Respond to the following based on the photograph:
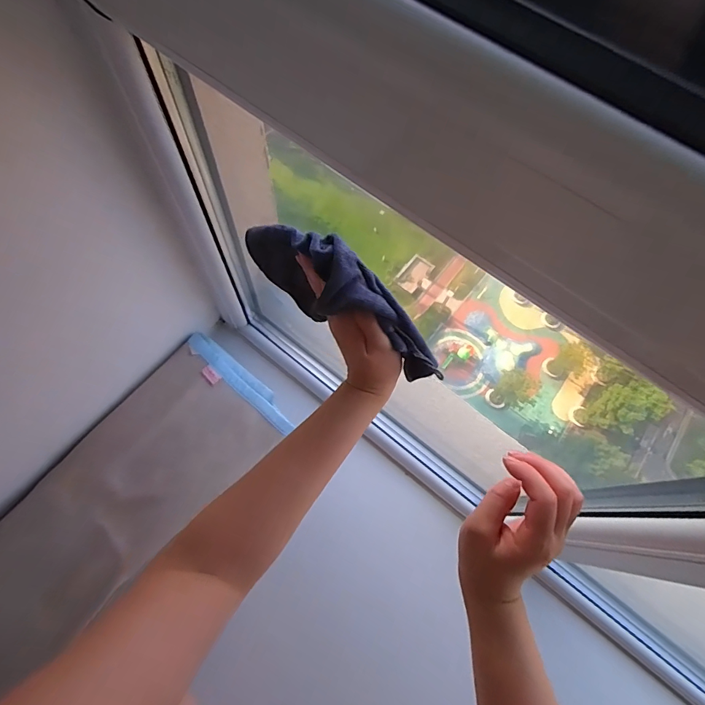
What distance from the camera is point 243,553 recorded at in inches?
13.12

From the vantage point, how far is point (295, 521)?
367 millimetres

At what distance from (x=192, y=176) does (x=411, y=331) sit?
0.296 meters

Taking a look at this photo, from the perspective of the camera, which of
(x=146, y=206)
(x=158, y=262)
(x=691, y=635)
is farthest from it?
(x=691, y=635)

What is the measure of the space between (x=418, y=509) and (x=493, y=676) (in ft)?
1.237

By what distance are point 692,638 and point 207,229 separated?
1.225 meters

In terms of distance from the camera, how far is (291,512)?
362 millimetres

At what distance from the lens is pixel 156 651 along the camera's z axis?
0.896ft

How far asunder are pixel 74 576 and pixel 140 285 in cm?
43.4

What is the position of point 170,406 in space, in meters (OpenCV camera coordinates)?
(-0.306, 0.090, 0.667)

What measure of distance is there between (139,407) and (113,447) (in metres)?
0.072

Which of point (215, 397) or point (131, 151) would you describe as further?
point (215, 397)

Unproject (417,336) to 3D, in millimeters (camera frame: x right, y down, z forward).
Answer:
(57, -14, 348)

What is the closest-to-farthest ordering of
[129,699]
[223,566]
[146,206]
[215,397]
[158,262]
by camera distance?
[129,699], [223,566], [146,206], [158,262], [215,397]

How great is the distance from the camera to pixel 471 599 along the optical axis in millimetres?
325

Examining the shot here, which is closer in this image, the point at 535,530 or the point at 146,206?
the point at 535,530

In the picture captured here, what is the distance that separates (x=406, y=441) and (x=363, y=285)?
1.459 ft

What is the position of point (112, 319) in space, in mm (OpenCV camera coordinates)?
(-343, -47, 569)

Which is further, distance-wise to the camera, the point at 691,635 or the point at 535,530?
the point at 691,635

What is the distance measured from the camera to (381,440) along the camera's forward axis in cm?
70.2

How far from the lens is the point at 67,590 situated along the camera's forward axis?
1.862ft

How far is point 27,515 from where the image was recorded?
0.599 meters

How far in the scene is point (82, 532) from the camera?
1.976 ft
